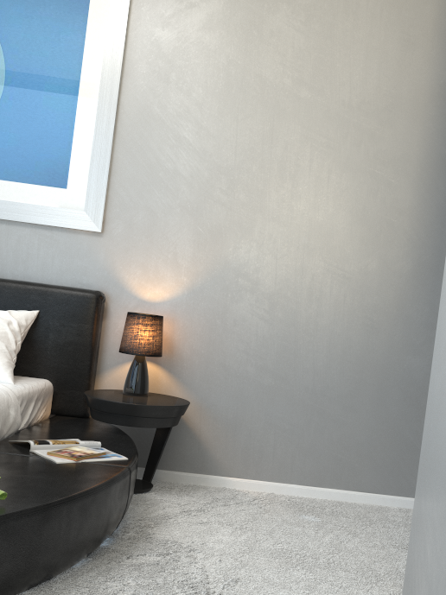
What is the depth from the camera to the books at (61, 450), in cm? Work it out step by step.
Opposite edges: (9, 441), (127, 459)
Real size across the view ~ 47.1 cm
Size in pixels = sqrt((127 - 9)**2 + (459 - 441)**2) = 119 px
Focal length ~ 770 px
Distance from the camera = focal length * real size / size in pixels = 770 * 47.1 / 119 = 304.8 cm
